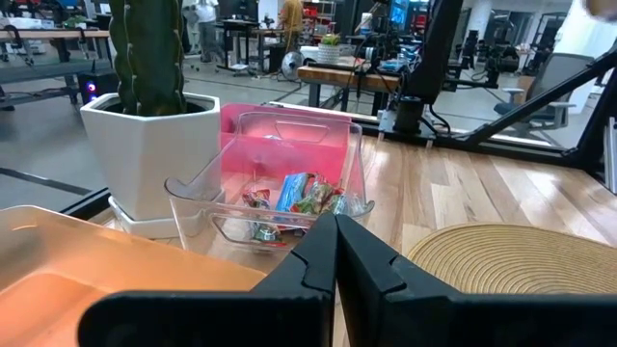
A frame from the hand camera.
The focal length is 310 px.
Operator: From pixel (260, 192), how far is pixel (160, 28) in inches?
Robot: about 8.6 inches
Operator: From pixel (460, 151), how far is pixel (339, 62) in inches?
Robot: about 60.2 inches
Operator: From pixel (29, 66), how far is pixel (260, 234) in inches?
Robot: about 130.6 inches
Operator: What's the camera's distance to pixel (260, 192) in inches?
Robot: about 16.5 inches
Operator: Tell me the distance between the camera and pixel (38, 196). Use inches.
Robot: about 74.4 inches
